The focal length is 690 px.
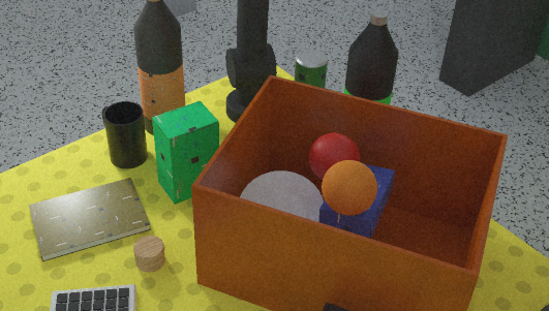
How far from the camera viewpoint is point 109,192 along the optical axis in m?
1.25

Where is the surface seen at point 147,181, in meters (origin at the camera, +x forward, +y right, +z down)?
(1.294, -0.240, 0.049)

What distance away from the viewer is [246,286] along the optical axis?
1076 millimetres

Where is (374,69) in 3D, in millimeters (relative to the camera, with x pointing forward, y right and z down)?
(1202, 175, -150)

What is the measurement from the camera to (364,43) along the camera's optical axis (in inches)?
47.07

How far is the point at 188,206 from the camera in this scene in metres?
1.25

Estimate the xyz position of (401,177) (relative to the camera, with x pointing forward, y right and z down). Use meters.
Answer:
(1.211, 0.221, 0.037)

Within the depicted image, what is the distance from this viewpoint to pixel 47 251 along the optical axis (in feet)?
3.75

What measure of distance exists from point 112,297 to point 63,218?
0.20 meters

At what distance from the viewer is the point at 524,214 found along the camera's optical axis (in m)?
2.14

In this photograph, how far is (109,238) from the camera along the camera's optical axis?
46.29 inches

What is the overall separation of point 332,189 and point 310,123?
234 mm

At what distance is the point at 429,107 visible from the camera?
253.0 cm

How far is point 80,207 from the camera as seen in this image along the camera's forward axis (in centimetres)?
121.9
